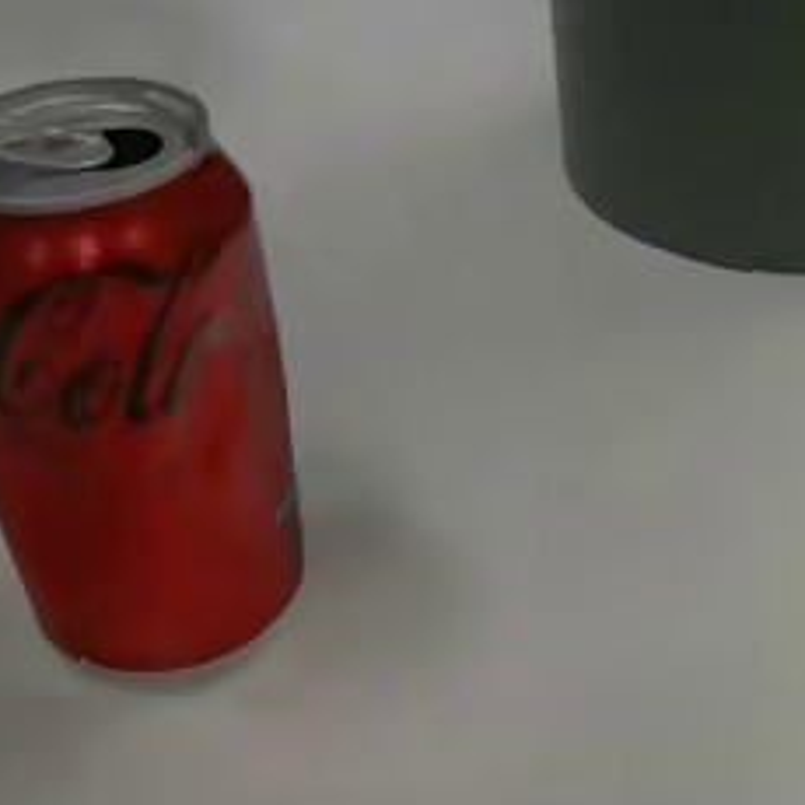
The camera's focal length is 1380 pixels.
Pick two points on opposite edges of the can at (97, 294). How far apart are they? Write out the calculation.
True size ~ 13.1 cm
Edge pixels: (57, 85), (171, 669)
Size in the image = sqrt((171 - 57)**2 + (669 - 85)**2) = 595 px
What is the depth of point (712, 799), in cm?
29.1
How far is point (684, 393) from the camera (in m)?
0.41
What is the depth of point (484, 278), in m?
0.46
